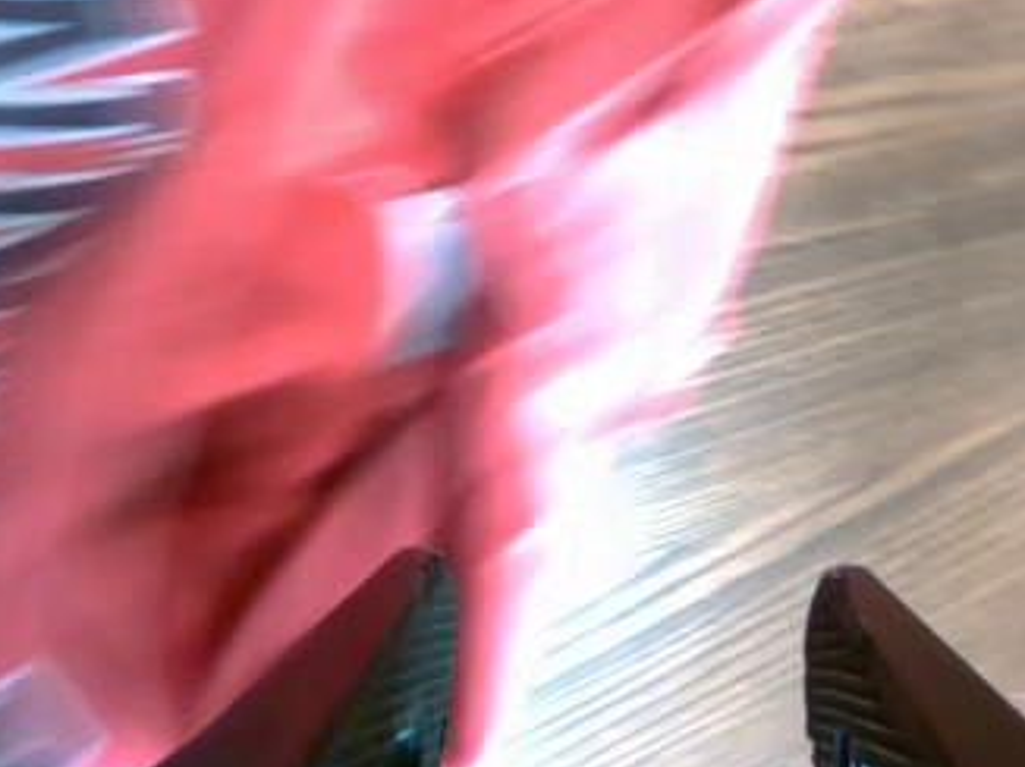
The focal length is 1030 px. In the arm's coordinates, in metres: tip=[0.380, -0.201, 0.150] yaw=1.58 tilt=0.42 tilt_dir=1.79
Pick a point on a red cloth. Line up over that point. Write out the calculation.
Red cloth: pixel (51, 102)
Going straight down, the gripper lands at: (349, 153)
Gap right in the image: about -0.050 m
Gap up in the image: about 0.031 m
Image right, in the arm's axes = (cos(yaw), sin(yaw)) = (cos(1.58), sin(1.58)) = (-0.009, 1.000)
Image up, in the arm's axes = (-sin(yaw), cos(yaw)) = (-1.000, -0.009)
Move = gap right * image right + gap up * image up = -0.050 * (-0.009, 1.000) + 0.031 * (-1.000, -0.009) = (-0.031, -0.050) m
New position = tip + move = (0.380, -0.201) + (-0.031, -0.050) = (0.349, -0.251) m
Length of the move = sqrt((-0.031)^2 + (-0.050)^2) = 0.059 m
Lined up before the move (within 0.02 m)? 0.059 >= 0.02, so no
